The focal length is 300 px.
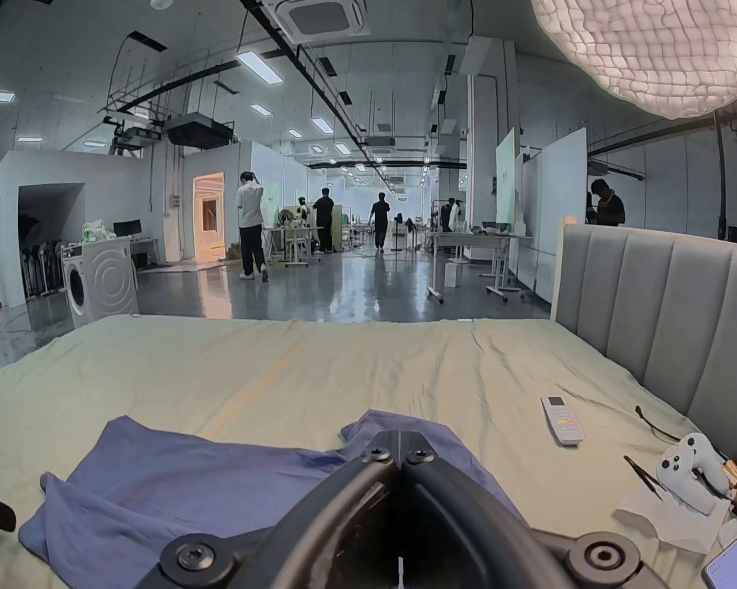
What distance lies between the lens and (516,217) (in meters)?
3.331

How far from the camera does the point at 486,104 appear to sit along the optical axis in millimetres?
4967

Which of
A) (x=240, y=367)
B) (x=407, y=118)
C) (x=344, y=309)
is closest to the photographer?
(x=240, y=367)

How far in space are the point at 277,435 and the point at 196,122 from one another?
7.278 meters

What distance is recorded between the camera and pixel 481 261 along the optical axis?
5544 millimetres

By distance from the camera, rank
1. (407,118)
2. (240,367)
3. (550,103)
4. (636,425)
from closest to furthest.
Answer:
(636,425) → (240,367) → (550,103) → (407,118)

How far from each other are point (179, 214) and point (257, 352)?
25.749ft

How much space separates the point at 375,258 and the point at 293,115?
4374mm

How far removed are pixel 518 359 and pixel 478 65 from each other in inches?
192.31

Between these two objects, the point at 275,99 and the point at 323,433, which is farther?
the point at 275,99

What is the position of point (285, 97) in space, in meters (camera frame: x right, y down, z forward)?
(-2.148, -4.819, 6.160)

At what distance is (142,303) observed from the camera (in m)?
3.398

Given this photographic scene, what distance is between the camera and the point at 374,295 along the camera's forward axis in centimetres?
345.7

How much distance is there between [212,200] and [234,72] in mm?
3264

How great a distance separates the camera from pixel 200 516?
0.266 meters

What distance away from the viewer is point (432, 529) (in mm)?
64

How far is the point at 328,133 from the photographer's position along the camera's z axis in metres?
6.989

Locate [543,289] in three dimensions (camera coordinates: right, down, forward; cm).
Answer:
(194.7, -7.7, 293.6)

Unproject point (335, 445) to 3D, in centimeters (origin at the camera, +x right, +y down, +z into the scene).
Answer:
(-5.5, 23.2, 42.0)

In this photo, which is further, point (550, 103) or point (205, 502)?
point (550, 103)

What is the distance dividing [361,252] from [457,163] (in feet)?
10.432

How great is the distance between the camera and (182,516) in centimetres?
25.9

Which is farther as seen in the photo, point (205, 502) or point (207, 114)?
point (207, 114)
